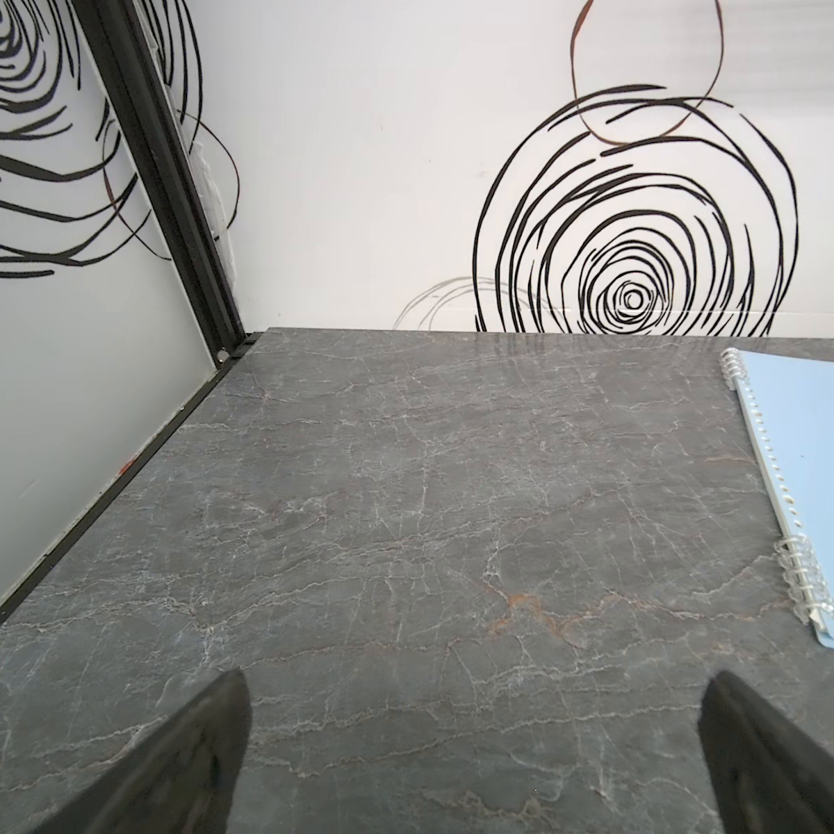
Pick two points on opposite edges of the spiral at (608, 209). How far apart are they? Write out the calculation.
Physical span ≈ 29.1 cm
Opposite edges: (483, 208), (796, 211)
Span in the image = √((796 − 483)² + (211 − 208)²) = 313 px
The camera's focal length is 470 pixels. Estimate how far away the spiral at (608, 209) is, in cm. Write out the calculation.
Depth = focal length × physical span ÷ span in the image = 470 × 29.1 ÷ 313 = 43.7 cm
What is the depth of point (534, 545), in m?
0.266
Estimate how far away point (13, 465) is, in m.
0.304
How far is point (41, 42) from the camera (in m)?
0.325
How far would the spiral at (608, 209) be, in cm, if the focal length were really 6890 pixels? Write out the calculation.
Depth = focal length × physical span ÷ span in the image = 6890 × 29.1 ÷ 313 = 640.6 cm
